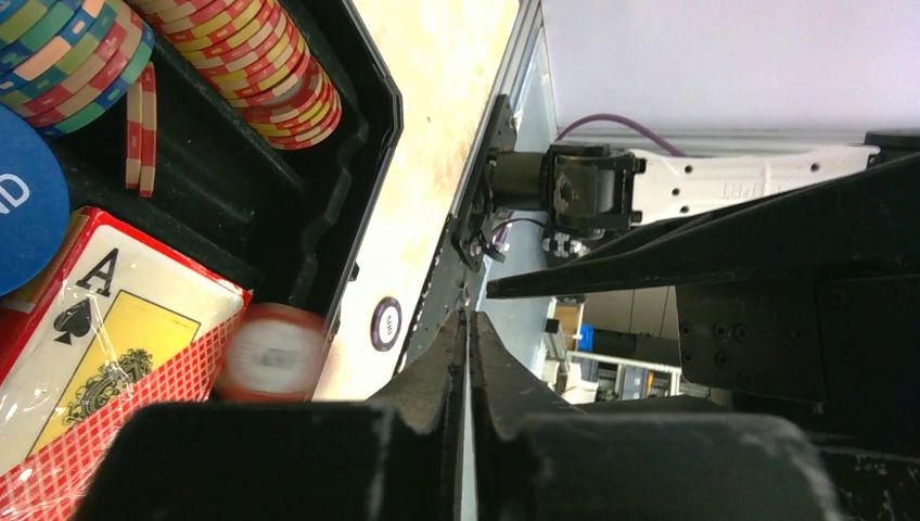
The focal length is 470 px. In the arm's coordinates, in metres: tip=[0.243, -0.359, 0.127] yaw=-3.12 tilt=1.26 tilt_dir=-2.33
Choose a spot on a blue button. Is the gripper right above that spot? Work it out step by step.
Blue button: at (33, 185)
Spot straight below the gripper: (273, 298)
Gap right in the image ≈ -0.073 m
Gap up in the image ≈ 0.042 m
Image right, in the arm's axes = (cos(yaw), sin(yaw)) = (cos(-3.12), sin(-3.12)) = (-1.000, -0.022)
Image up, in the arm's axes = (-sin(yaw), cos(yaw)) = (0.022, -1.000)
Move = gap right × image right + gap up × image up = -0.073 × (-1.000, -0.022) + 0.042 × (0.022, -1.000) = (0.074, -0.040) m
Goal = tip + move = (0.243, -0.359) + (0.074, -0.040) = (0.317, -0.399) m
Distance to move = √(0.074² + (-0.040)²) = 0.084 m
Lined up (within 0.02 m)? 0.084 ≥ 0.02, so no
